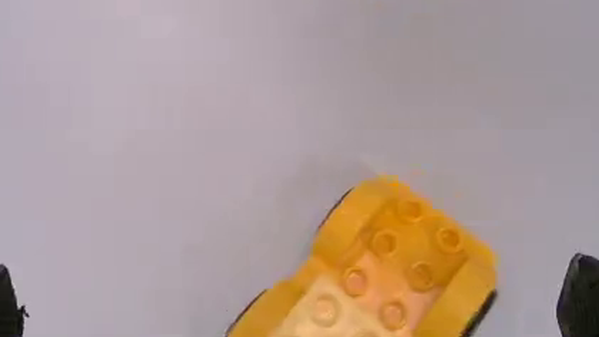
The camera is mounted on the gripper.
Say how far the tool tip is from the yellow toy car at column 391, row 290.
10.4 centimetres.
